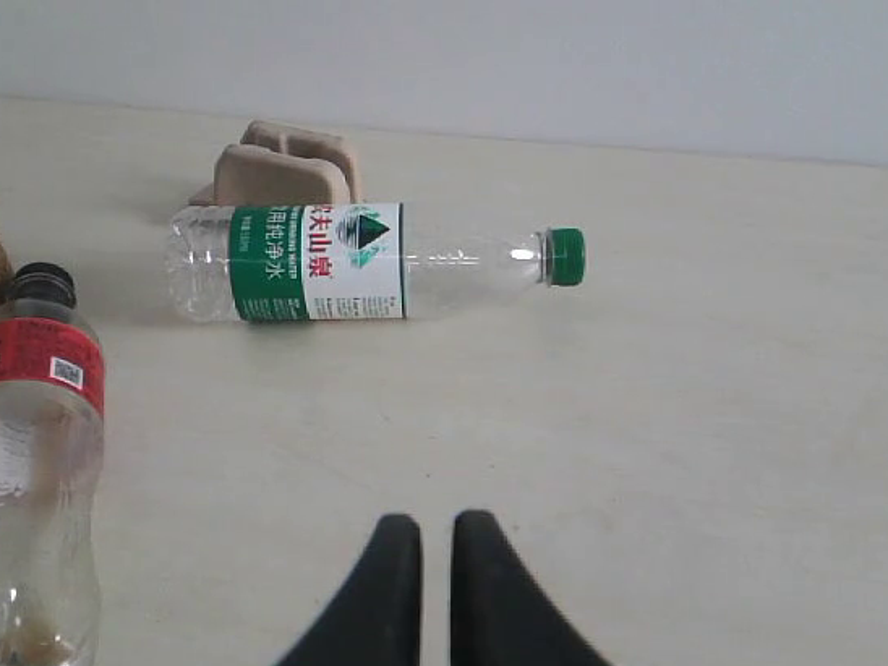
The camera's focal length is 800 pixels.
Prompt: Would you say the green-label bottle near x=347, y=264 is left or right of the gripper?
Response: left

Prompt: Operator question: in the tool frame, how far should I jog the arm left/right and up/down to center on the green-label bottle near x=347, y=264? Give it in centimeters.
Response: 4.5 centimeters left; 3.0 centimeters down

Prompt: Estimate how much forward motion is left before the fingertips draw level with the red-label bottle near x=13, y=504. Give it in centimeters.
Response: 18.5 centimeters

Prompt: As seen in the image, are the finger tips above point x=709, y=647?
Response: yes

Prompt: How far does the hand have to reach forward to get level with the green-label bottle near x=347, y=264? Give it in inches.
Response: 12.1 inches

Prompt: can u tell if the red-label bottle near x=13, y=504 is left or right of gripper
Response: left

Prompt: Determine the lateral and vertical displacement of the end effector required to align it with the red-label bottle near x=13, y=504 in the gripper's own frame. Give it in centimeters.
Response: 17.0 centimeters left; 9.9 centimeters down

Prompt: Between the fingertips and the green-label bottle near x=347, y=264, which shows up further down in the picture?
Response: the fingertips

